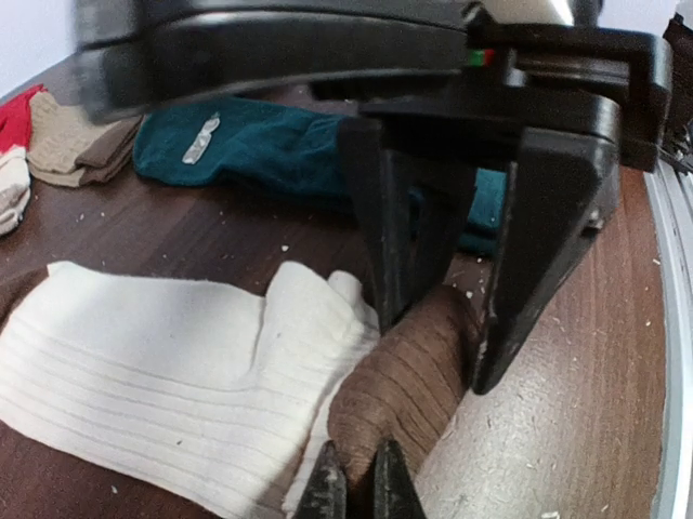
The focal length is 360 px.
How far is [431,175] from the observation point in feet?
0.379

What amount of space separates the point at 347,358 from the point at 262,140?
0.134 m

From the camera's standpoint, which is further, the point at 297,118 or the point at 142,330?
the point at 297,118

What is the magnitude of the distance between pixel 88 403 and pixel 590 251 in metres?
0.254

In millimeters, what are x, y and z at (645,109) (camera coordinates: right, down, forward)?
(68, -37, 61)

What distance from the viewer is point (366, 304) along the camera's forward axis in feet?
0.472

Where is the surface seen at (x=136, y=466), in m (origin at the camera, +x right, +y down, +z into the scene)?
(-0.074, 0.067, 0.096)

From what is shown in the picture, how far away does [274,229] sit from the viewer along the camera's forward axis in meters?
0.167

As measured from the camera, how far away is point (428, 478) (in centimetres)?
10.7

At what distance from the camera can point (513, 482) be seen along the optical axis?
4.16 inches

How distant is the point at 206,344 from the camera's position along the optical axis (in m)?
0.127

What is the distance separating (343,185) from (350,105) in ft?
0.371

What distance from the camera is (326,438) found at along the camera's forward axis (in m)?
0.099

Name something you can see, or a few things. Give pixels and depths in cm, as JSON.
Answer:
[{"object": "brown sock", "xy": [406, 377], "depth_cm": 9.7}, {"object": "cream sock", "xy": [153, 377], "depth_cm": 11.7}]

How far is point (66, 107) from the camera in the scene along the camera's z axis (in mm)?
226

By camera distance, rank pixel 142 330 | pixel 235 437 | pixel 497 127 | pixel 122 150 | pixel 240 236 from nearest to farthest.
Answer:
pixel 497 127 → pixel 235 437 → pixel 142 330 → pixel 240 236 → pixel 122 150

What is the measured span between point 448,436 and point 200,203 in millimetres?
157
